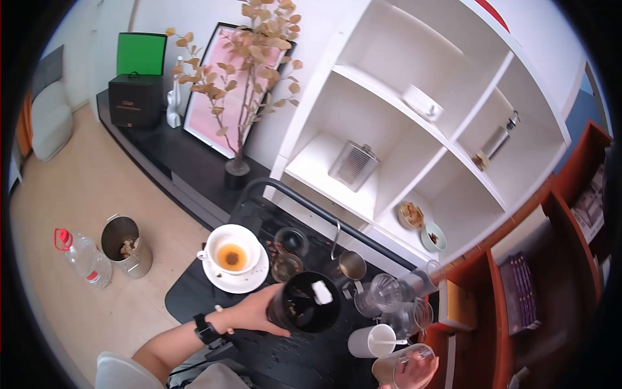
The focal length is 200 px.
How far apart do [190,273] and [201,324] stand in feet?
0.43

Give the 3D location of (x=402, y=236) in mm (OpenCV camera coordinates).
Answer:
(323, 158, 681)

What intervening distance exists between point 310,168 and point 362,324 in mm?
581

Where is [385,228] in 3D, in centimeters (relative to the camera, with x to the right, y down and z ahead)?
(25.0, 12.5, 67.4)

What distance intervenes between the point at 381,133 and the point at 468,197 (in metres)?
0.65

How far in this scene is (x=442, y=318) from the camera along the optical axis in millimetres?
508

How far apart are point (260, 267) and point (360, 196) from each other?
0.47 m

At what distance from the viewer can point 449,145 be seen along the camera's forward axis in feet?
1.36

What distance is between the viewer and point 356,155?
0.62 m

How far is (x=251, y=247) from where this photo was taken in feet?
1.26

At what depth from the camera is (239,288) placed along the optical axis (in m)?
0.35

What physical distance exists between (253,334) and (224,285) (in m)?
0.12

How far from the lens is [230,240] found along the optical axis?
1.266ft

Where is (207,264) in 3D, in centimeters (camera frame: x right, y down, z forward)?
(-22.9, 15.1, 36.1)

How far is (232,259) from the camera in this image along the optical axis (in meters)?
0.38

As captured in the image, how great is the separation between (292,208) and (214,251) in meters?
0.60

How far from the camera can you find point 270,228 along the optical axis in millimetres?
506

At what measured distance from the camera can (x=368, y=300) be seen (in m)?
0.45
